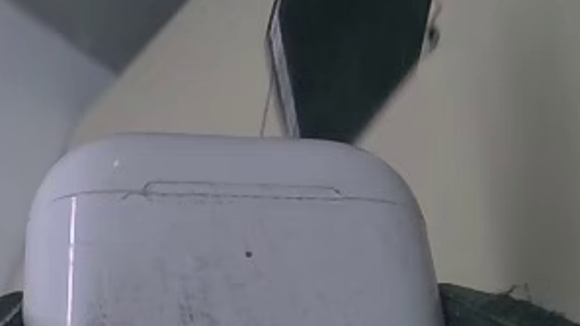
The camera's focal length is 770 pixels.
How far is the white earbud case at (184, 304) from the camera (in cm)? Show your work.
True size ≈ 4.9 cm
Opposite edges: (24, 304), (438, 304)
Size in pixels = 438 - 24 = 414 px
Depth = focal length · true size / size in pixels = 770 · 4.9 / 414 = 9.1 cm
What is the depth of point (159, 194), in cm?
9.4
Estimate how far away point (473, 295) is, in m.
0.093
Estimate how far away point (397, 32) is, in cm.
14.1
